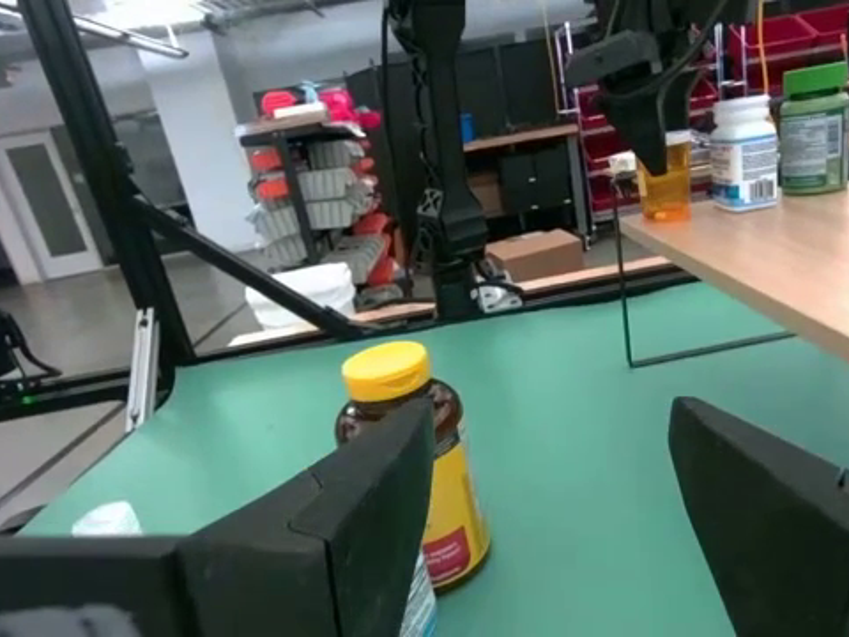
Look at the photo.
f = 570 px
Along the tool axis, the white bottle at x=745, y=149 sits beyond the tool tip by 33 cm.
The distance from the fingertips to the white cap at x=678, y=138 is 39 cm.
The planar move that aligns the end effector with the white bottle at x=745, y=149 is 17 cm to the right and 3 cm up.
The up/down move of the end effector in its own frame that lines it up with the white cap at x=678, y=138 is 3 cm up.
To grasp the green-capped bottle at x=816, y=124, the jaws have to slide right.
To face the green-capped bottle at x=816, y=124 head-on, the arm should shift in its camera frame up.
